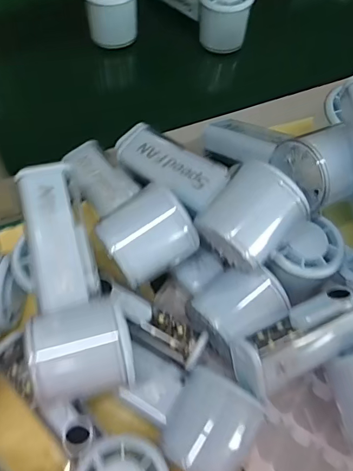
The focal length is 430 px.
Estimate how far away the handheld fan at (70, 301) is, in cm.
29.0
